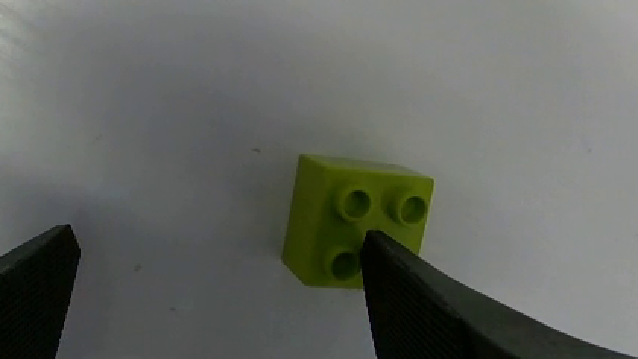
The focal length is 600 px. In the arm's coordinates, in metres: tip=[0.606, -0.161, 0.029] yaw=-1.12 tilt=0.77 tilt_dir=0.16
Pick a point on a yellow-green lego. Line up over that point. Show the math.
Yellow-green lego: pixel (344, 198)
Spot straight below the gripper: (207, 229)
Error right in the picture ≈ 0.031 m
Error up in the picture ≈ 0.011 m
Picture right, in the arm's axes = (cos(yaw), sin(yaw)) = (cos(-1.12), sin(-1.12)) = (0.436, -0.900)
Picture up, in the arm's axes = (-sin(yaw), cos(yaw)) = (0.900, 0.436)
Move = error right × picture right + error up × picture up = 0.031 × (0.436, -0.900) + 0.011 × (0.900, 0.436) = (0.023, -0.023) m
Target = tip + move = (0.606, -0.161) + (0.023, -0.023) = (0.629, -0.184) m
Length of the move = √(0.023² + (-0.023)²) = 0.033 m
Lined up already (within 0.02 m)? 0.033 ≥ 0.02, so no
